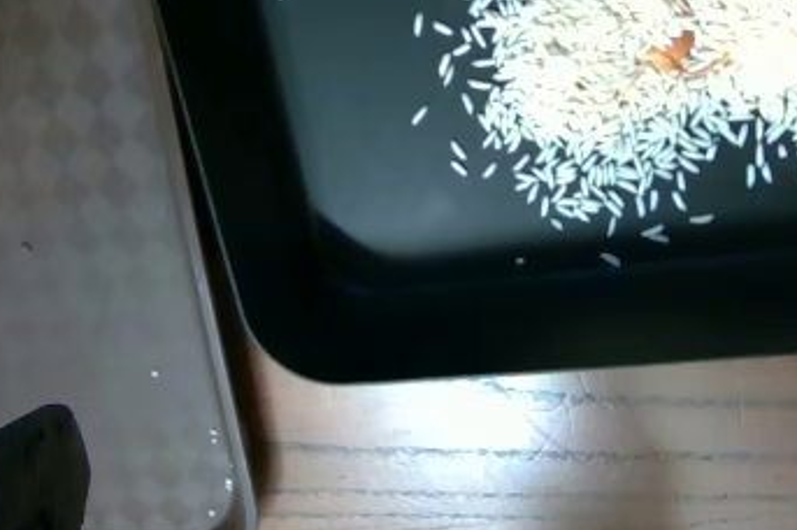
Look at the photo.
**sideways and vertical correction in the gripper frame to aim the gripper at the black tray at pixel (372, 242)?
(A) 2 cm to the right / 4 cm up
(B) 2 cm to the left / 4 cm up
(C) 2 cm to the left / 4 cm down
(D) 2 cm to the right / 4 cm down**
(C) 2 cm to the left / 4 cm down

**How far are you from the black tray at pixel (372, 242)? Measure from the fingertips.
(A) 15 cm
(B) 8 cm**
(A) 15 cm

